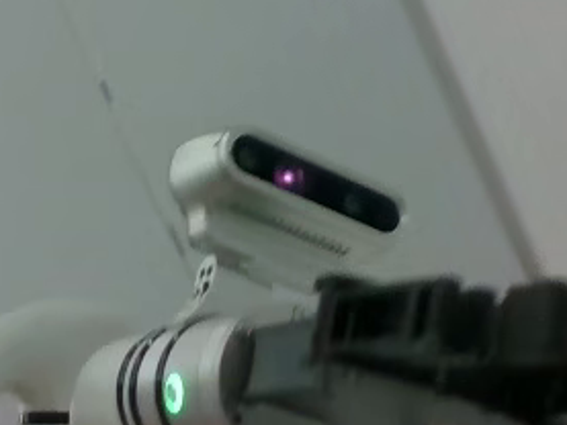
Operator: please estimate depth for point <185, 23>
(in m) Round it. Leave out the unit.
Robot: 1.3
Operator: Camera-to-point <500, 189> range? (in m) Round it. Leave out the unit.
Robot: 1.3
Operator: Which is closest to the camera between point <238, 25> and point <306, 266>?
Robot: point <306, 266>
